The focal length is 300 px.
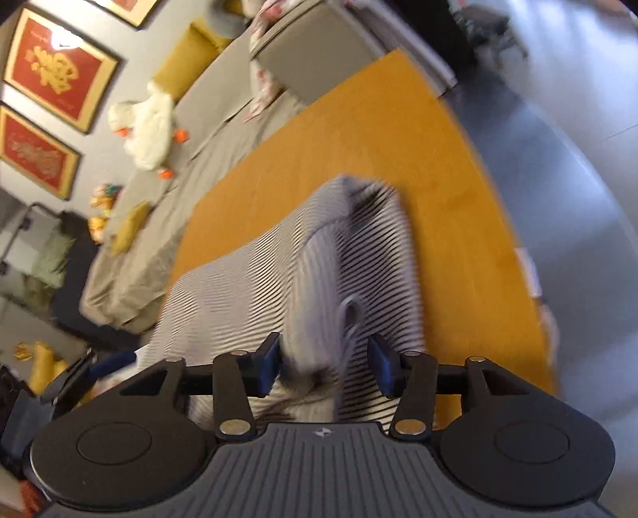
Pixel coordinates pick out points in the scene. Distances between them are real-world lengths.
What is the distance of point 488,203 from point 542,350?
0.10 meters

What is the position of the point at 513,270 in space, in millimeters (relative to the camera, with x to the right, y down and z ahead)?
(101, 0, 135)

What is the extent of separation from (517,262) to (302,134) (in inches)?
13.60

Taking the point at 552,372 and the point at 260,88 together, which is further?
the point at 260,88

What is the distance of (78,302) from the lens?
1.82 m

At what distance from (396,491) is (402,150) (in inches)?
9.76

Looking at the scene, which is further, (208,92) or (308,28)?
(208,92)

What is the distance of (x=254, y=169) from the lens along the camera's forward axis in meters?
0.45

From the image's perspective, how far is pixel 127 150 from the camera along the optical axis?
155.4 cm

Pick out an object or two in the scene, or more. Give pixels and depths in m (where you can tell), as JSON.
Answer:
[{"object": "white plush duck", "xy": [147, 127], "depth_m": 1.301}, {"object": "table", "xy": [359, 131], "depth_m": 0.294}, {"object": "garment", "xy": [259, 279]}]

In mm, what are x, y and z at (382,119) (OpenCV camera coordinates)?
(61, -156, 276)

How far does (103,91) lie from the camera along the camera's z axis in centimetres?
118.7

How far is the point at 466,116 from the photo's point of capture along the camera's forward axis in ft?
2.93

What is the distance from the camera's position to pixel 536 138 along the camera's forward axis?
0.67 meters

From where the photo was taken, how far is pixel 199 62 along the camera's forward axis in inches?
43.47

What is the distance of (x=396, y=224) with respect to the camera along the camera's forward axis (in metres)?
0.18

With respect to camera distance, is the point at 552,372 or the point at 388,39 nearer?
the point at 552,372

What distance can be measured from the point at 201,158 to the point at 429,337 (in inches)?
50.09
